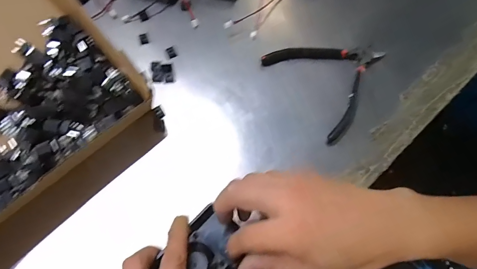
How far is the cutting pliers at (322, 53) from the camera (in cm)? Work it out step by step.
Opposite edges: (260, 57), (382, 57)
Real size across the view ≈ 14.3 cm
Size in pixels = 382 - 260 = 122 px
Focal length ≈ 320 px
Distance = focal length · real size / size in pixels = 320 · 14.3 / 122 = 37.5 cm
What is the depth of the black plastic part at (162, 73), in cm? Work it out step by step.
Opposite edges: (151, 72), (173, 72)
Real size across the view ≈ 2.7 cm
Size in pixels = 173 - 151 = 22 px
Distance = focal length · real size / size in pixels = 320 · 2.7 / 22 = 39.3 cm
